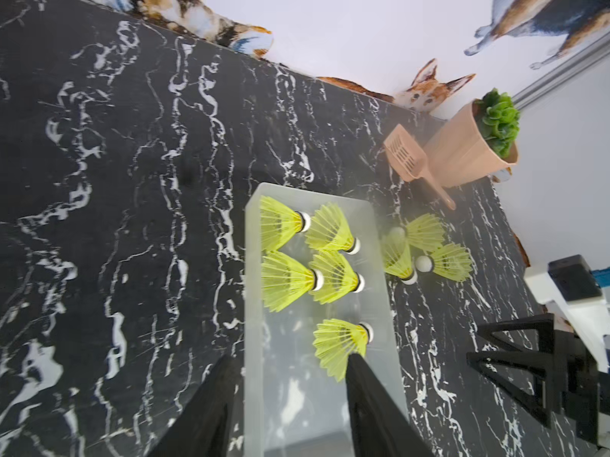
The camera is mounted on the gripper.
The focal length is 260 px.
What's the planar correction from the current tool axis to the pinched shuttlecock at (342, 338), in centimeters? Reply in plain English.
Aligning the claw with the pinched shuttlecock at (342, 338) in the gripper's frame takes 5.9 centimeters to the right and 16.2 centimeters down.
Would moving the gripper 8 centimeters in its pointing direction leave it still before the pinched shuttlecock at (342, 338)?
yes
